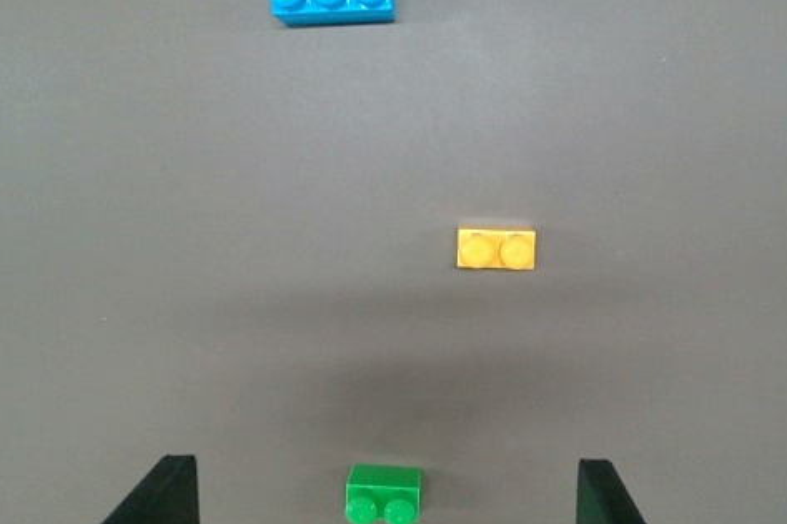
Prompt: Depth reading at the yellow block? Answer in a sentence.
Response: I'd estimate 51.6 centimetres.

Prompt: Judging by the image, how wide do you think the green two-stud brick is? Tell me briefly.
Response: About 6.3 centimetres.

Prompt: Depth to the green two-stud brick, please. Tell me briefly.
Response: 54.7 centimetres.

